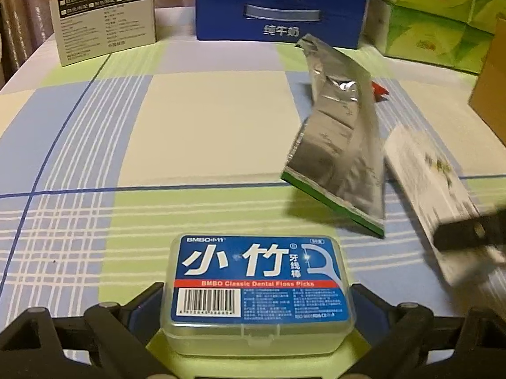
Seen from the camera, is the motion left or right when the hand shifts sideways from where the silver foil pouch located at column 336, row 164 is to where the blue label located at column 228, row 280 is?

left

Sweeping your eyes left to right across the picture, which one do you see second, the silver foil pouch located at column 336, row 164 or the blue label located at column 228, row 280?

the silver foil pouch

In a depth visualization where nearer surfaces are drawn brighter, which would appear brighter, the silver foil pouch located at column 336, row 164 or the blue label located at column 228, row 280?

the blue label

